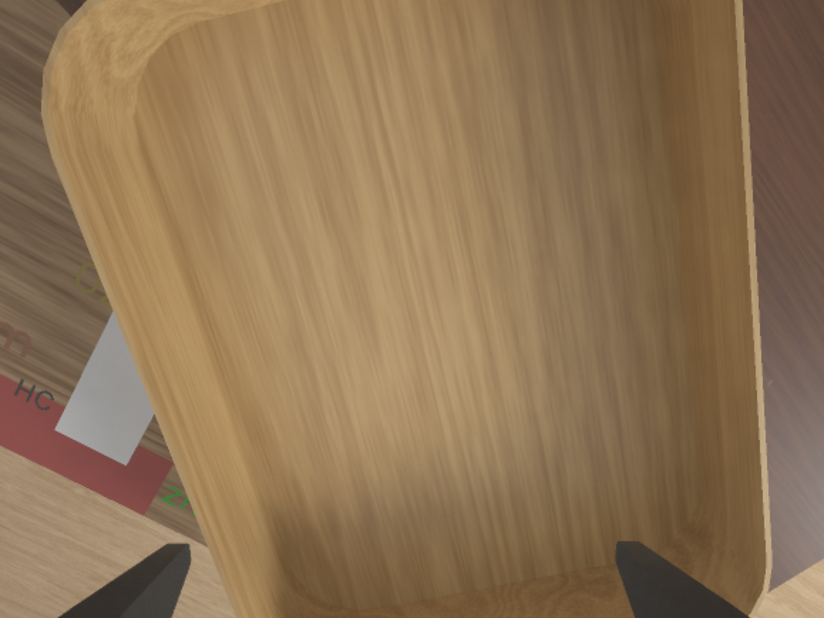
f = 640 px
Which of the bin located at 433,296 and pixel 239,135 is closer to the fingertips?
the bin located at 433,296
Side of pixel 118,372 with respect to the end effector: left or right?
left
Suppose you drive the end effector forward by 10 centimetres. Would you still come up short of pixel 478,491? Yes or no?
yes
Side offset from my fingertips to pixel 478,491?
right: 3.5 centimetres
